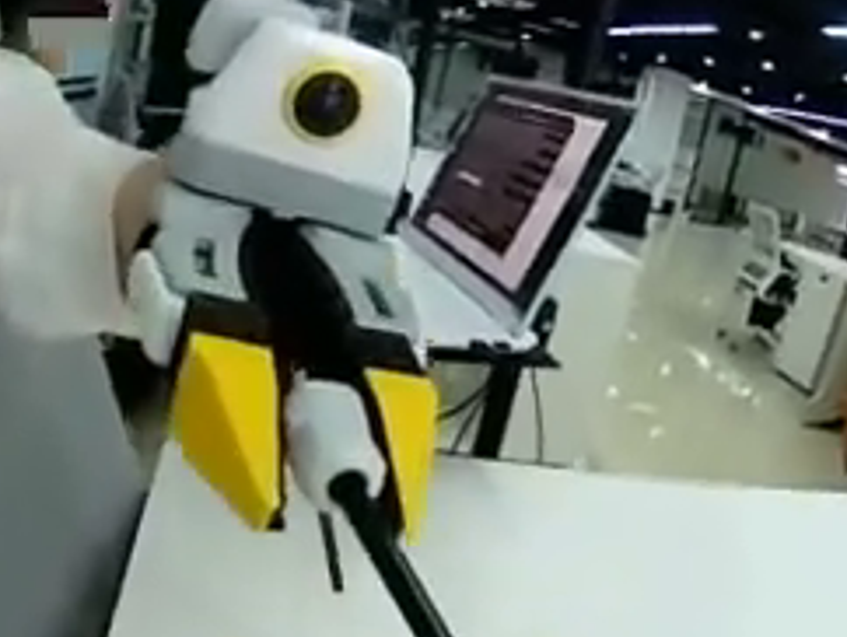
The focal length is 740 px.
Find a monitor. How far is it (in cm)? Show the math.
Position in the image: (502, 204)
Endpoints: (457, 282), (571, 93)
Apparent size = sqrt((571 - 457)^2 + (282 - 93)^2) = 221 px
Actual size ≈ 23.7 cm
Distance from the camera = focal length * actual size / apparent size = 740 * 23.7 / 221 = 79.4 cm
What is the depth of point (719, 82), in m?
5.44
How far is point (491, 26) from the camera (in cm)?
446.4
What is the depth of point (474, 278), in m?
0.77
